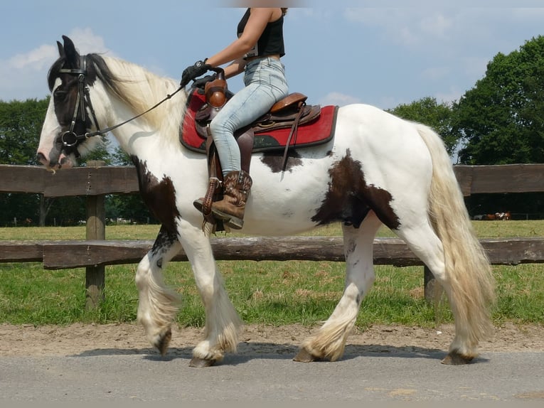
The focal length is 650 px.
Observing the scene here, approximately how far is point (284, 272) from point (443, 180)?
23.1 feet

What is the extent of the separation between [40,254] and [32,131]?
62.5 metres

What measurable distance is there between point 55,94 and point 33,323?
2824mm

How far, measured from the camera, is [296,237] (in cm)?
743

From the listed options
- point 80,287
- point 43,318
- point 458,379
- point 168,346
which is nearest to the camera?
point 458,379

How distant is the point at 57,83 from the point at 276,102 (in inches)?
73.5

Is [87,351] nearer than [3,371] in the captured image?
No

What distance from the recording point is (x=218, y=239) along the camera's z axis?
7.29 m

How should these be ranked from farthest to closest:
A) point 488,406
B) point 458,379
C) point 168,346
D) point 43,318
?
point 43,318, point 168,346, point 458,379, point 488,406

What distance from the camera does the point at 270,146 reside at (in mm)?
5141

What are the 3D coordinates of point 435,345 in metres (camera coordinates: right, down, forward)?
(1.54, 1.33, 6.12)

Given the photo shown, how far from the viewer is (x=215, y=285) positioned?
5.25 meters

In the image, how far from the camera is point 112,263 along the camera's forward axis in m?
7.24

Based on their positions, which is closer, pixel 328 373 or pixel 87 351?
pixel 328 373

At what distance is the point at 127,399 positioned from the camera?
401 cm

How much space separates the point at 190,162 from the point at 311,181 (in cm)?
98

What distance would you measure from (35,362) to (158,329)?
994 mm

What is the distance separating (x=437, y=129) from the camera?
6962 centimetres

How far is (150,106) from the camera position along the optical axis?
5.56 meters

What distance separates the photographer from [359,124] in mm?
5273

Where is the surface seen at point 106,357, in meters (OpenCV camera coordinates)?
(-1.37, 1.27, 5.35)

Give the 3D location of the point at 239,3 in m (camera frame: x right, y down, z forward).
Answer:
(-0.27, -1.66, 5.39)

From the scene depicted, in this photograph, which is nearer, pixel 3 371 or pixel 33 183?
pixel 3 371
